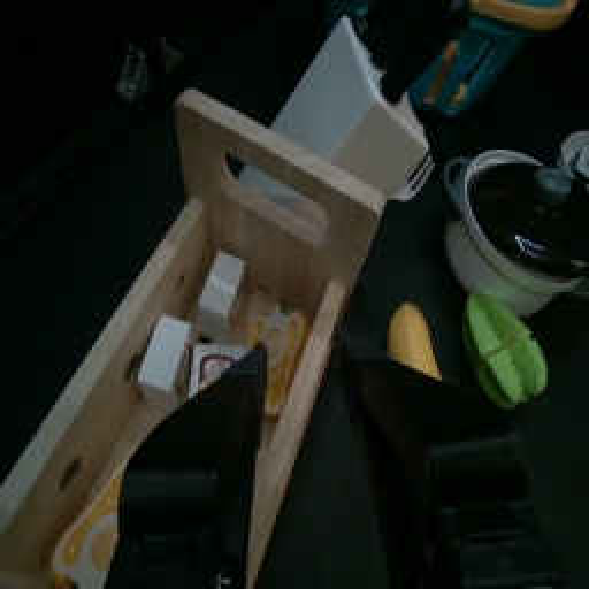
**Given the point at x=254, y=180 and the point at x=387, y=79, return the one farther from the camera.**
the point at x=254, y=180

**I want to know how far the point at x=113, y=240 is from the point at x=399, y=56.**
roughly 24.7 cm

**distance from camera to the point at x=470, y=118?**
roughly 44.1 cm

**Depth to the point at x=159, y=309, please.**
roughly 22.4 cm

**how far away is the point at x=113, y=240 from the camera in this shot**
roughly 30.7 cm

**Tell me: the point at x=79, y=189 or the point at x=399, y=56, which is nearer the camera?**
the point at x=399, y=56

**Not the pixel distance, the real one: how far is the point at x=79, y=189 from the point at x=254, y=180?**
roughly 16.8 cm

